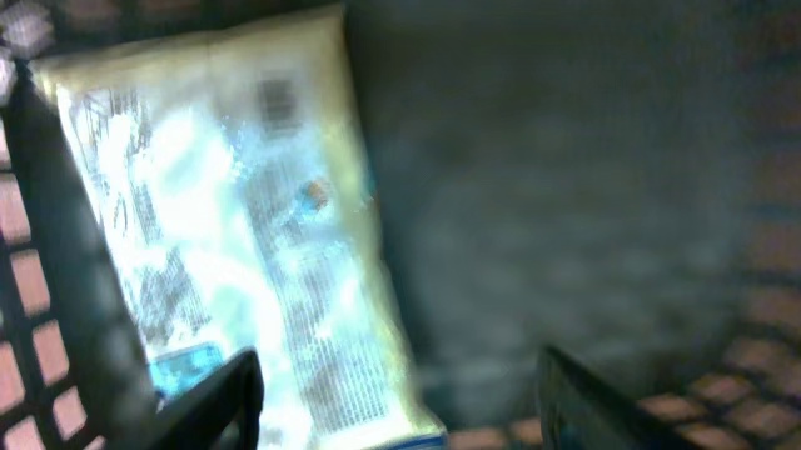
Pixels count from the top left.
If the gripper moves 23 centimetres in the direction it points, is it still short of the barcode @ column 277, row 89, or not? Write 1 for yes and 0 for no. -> 0
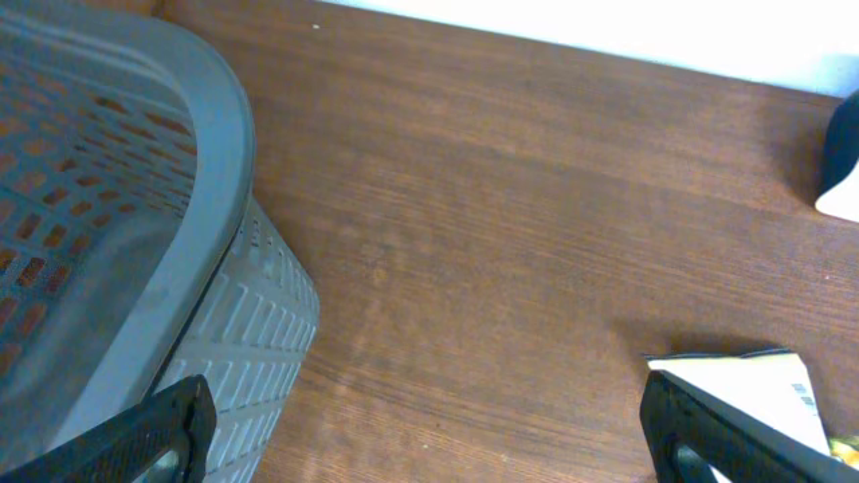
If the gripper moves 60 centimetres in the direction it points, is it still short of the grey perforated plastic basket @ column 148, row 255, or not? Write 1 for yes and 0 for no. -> 0
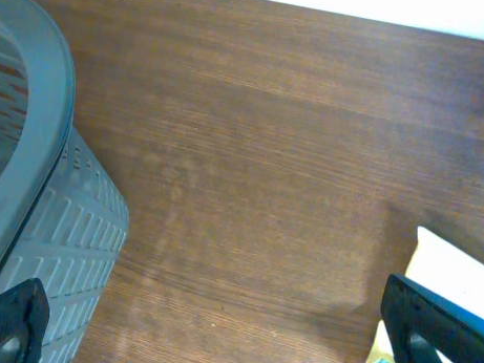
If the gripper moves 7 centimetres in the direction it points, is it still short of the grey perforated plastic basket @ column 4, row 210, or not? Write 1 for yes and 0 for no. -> 0
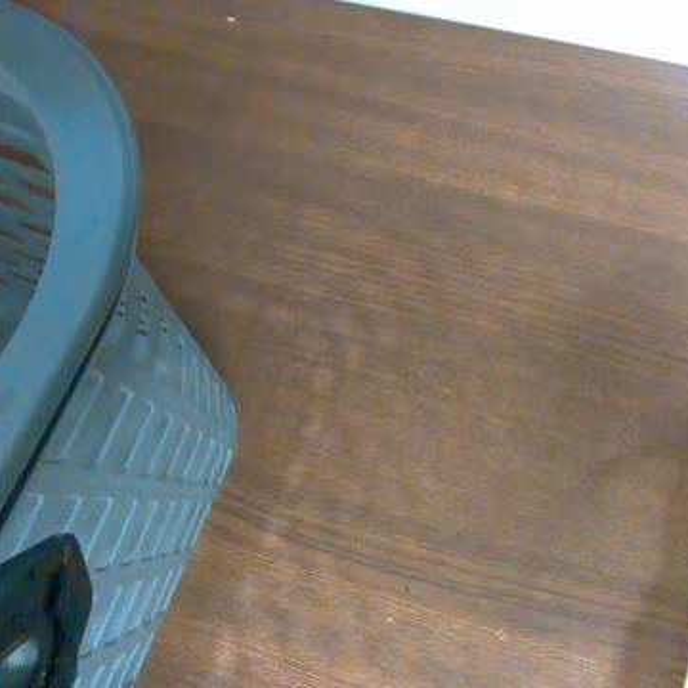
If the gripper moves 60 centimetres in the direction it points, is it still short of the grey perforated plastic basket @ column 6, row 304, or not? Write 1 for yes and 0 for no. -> 0
